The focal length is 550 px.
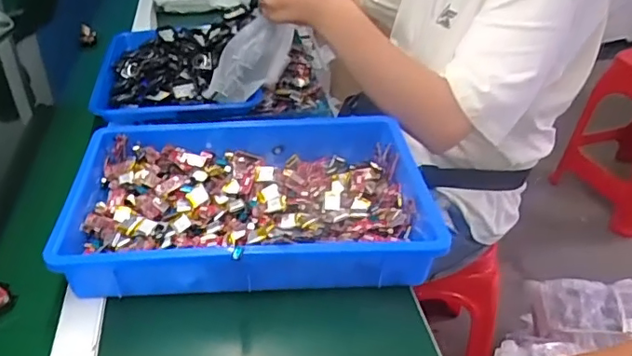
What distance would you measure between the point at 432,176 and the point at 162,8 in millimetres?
674

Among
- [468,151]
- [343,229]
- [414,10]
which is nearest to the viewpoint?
[343,229]

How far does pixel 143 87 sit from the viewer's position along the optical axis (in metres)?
0.830

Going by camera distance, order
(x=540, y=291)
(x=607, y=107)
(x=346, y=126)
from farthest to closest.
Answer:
(x=607, y=107), (x=540, y=291), (x=346, y=126)

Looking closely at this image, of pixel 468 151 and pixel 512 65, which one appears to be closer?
pixel 512 65

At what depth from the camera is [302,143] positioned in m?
0.694

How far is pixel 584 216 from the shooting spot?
1864mm

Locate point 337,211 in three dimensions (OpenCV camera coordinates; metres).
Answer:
(0.022, 0.037, 0.615)

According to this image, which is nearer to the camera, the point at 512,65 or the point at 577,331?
the point at 512,65

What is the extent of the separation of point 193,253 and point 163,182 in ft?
0.515

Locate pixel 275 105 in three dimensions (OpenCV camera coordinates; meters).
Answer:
(-0.061, -0.107, 0.824)

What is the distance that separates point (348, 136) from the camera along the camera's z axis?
27.59 inches

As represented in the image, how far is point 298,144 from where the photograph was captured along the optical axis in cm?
69.7

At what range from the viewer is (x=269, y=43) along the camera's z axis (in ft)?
2.405

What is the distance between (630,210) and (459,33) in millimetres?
1113

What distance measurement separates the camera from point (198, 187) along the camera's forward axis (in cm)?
61.5

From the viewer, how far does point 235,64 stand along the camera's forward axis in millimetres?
740

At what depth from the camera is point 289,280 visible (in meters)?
0.516

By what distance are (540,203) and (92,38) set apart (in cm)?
144.9

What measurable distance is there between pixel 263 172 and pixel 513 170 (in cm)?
45.8

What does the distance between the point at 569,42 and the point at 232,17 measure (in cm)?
50.2

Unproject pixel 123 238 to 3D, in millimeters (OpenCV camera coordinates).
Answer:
(-199, 62, 548)

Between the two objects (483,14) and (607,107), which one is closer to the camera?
(483,14)
